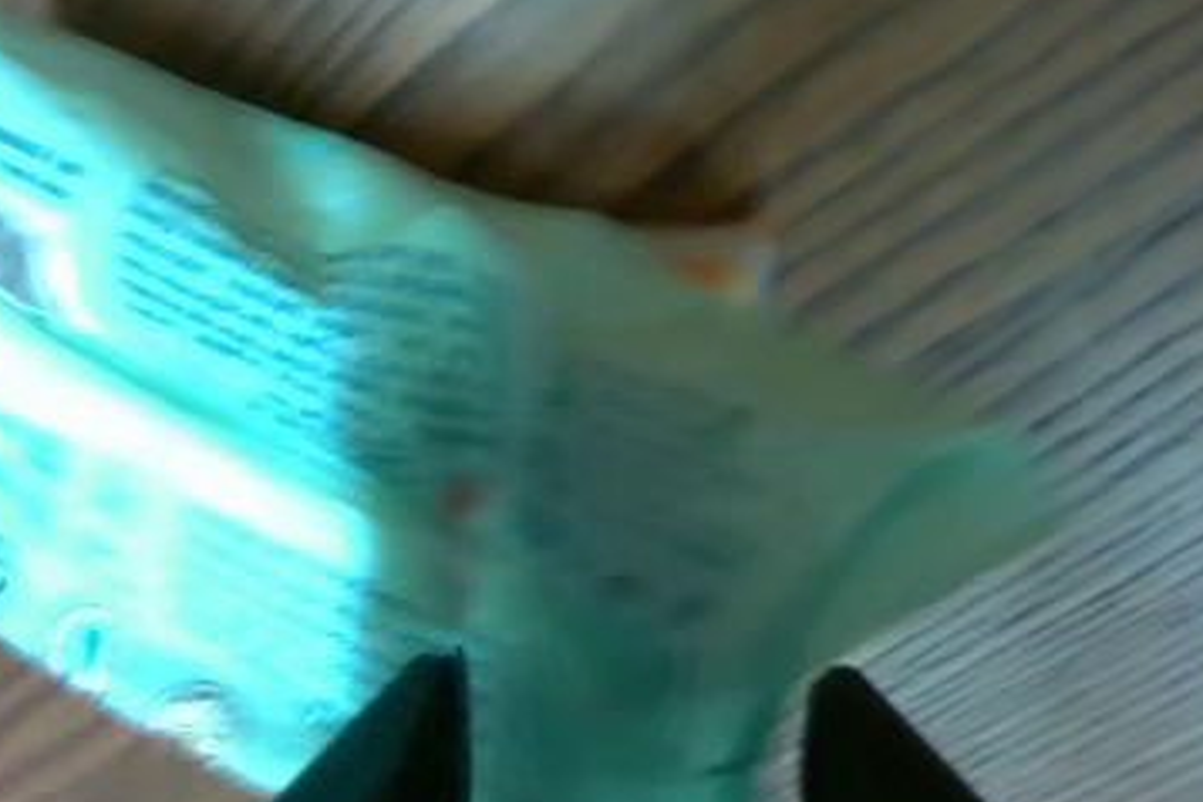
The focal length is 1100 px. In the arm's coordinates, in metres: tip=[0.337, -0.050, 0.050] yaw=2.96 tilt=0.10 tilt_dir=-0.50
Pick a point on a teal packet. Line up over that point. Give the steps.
Teal packet: at (348, 419)
Going straight down, the gripper lands at: (683, 401)
Offset right in the picture ~ -0.032 m
Offset up in the picture ~ 0.017 m
Picture right, in the arm's axes = (cos(yaw), sin(yaw)) = (cos(2.96), sin(2.96)) = (-0.984, 0.181)
Picture up, in the arm's axes = (-sin(yaw), cos(yaw)) = (-0.181, -0.984)
Move = offset right * picture right + offset up * picture up = -0.032 * (-0.984, 0.181) + 0.017 * (-0.181, -0.984) = (0.028, -0.023) m
Goal = tip + move = (0.337, -0.050) + (0.028, -0.023) = (0.365, -0.073) m
Length of the move = sqrt(0.028**2 + (-0.023)**2) = 0.036 m
Already lined up (within 0.02 m)? 0.036 >= 0.02, so no
